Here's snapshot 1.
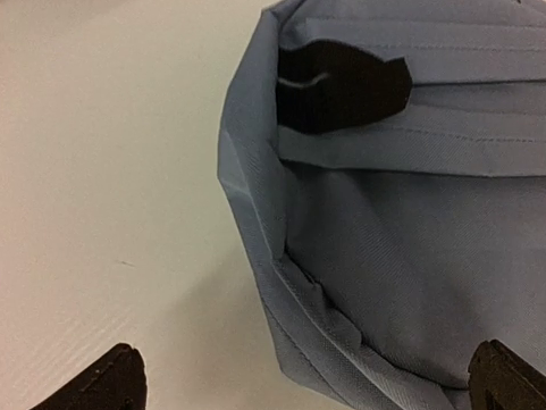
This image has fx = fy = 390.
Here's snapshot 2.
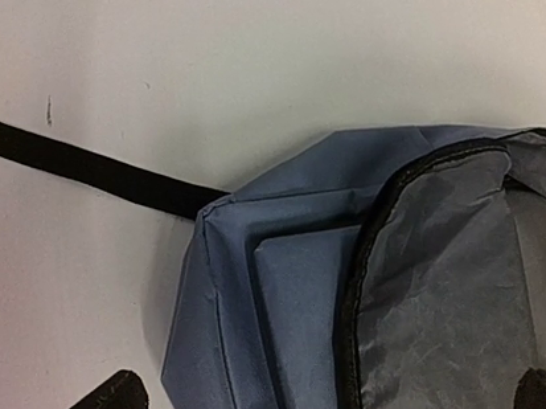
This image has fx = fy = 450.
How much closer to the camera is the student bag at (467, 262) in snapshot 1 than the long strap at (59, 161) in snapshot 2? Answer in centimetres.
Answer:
9.9 cm
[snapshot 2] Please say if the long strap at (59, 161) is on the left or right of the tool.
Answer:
left
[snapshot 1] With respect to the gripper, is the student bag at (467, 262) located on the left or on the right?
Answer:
right
